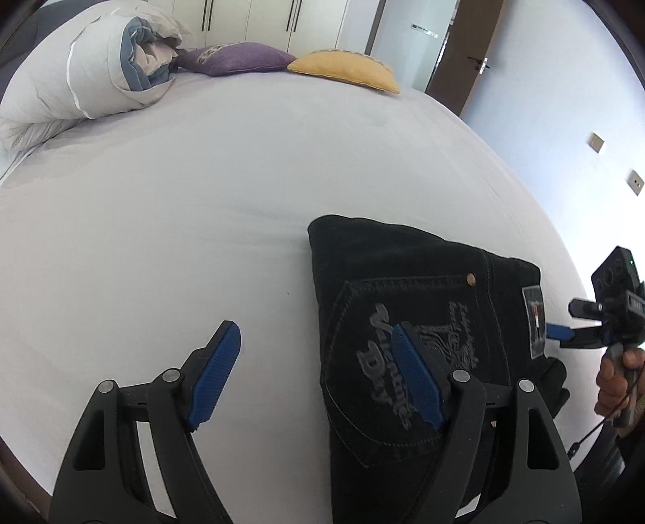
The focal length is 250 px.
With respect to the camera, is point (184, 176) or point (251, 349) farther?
point (184, 176)

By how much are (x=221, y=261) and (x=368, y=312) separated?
0.144 m

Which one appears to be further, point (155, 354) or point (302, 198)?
point (302, 198)

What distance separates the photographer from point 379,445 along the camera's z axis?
0.362 ft

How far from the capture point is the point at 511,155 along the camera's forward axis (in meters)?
1.485

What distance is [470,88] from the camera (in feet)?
5.786

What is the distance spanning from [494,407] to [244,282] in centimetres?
20.3

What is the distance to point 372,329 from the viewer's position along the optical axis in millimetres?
152

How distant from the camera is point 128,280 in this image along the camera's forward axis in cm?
18.8

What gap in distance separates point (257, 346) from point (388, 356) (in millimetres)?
98

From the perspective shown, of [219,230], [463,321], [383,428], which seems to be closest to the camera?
[383,428]

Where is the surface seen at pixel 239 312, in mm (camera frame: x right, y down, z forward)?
(-63, 40, 197)

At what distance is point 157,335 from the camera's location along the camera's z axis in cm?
16.7

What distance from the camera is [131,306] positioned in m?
0.175

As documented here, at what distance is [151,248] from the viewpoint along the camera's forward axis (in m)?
0.214

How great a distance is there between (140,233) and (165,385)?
8.87 inches

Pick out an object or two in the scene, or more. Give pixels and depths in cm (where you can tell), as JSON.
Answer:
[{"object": "yellow cushion", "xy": [347, 69], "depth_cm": 72.2}, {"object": "rolled duvet", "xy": [81, 77]}, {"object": "white bed sheet", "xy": [202, 194], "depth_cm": 27.3}, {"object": "purple cushion", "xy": [238, 59], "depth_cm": 60.4}]

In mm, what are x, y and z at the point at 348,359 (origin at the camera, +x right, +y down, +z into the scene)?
(20, 58, 143)
